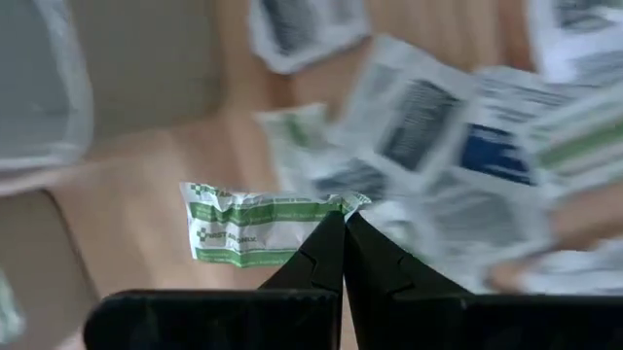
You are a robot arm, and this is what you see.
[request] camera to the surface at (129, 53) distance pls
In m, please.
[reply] The surface at (129, 53) sits about 0.178 m away.
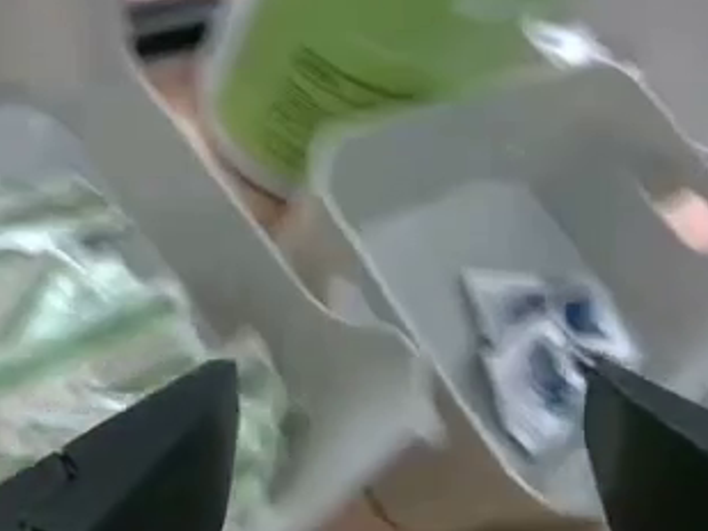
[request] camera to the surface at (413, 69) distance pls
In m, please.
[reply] The surface at (413, 69) sits about 0.255 m away.
